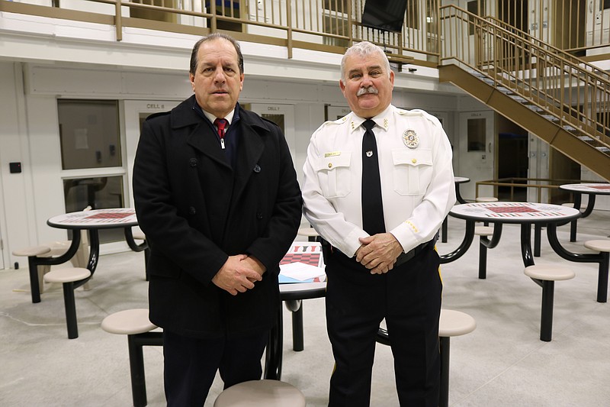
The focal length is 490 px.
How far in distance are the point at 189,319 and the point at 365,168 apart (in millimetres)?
843

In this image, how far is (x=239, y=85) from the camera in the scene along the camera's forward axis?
67.5 inches

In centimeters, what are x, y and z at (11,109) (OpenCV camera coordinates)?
(-334, -107, 554)

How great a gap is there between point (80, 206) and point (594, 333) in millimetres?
5735

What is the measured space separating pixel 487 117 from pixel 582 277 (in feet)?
20.6

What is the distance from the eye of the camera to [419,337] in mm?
1827

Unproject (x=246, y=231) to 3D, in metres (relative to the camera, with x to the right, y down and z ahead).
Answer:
(-0.20, 0.10, 1.66)

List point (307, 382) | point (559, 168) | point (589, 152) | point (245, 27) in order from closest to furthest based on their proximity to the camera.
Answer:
point (307, 382) < point (589, 152) < point (245, 27) < point (559, 168)

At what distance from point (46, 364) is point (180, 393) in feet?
6.42

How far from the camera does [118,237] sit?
647cm

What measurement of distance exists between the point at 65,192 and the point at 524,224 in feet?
17.2

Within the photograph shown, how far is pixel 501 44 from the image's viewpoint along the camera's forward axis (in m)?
7.69

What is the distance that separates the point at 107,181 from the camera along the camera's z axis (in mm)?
6398

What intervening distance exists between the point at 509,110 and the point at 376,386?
5712 mm

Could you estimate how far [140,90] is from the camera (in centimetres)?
636

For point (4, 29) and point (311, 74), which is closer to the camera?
point (4, 29)

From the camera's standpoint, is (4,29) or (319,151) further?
(4,29)

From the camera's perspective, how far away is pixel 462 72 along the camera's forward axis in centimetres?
793

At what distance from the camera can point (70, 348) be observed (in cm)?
337

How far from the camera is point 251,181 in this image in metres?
1.66

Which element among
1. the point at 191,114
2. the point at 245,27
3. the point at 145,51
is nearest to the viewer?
the point at 191,114

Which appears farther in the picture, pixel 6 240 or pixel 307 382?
pixel 6 240

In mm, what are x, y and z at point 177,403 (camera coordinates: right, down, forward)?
(-437, 684, 1663)
